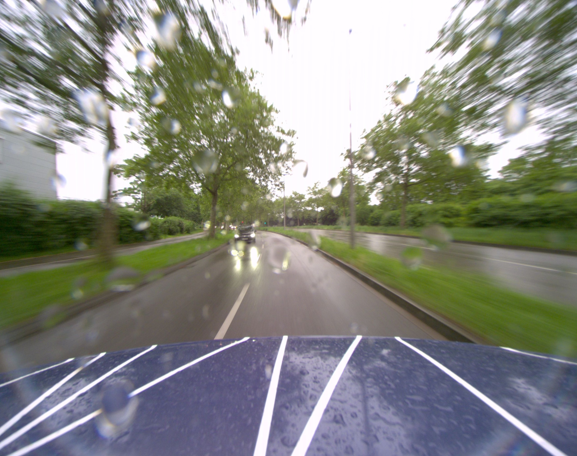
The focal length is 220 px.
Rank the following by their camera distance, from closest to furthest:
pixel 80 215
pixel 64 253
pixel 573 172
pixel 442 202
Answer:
1. pixel 64 253
2. pixel 80 215
3. pixel 573 172
4. pixel 442 202

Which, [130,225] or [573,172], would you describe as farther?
[573,172]

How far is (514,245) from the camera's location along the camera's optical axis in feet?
33.1

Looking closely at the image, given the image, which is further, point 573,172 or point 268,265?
point 573,172

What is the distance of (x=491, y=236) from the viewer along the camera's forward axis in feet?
39.9

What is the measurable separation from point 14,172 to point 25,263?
1418 cm

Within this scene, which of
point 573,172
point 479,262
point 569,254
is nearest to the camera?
point 479,262

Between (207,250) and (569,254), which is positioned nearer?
(569,254)

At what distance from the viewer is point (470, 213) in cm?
2417

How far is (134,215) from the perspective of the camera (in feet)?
61.7

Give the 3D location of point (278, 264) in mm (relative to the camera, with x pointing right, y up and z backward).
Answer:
(-448, -1521, -9034)

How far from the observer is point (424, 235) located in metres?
16.9

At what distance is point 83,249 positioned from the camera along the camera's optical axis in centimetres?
1355

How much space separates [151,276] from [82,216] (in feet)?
36.6

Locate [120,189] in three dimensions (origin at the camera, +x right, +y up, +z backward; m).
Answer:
(-22.59, 5.12, -29.08)

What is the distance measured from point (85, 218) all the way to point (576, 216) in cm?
3406

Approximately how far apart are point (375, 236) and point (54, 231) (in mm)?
22998

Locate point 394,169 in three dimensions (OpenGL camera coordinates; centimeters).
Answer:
(1044, 571, -2163)

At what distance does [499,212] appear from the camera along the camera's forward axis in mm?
20114

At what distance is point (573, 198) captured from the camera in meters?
16.6

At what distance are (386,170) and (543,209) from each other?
40.4 feet

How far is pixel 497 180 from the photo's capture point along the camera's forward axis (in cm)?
3029

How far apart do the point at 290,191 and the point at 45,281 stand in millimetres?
69201
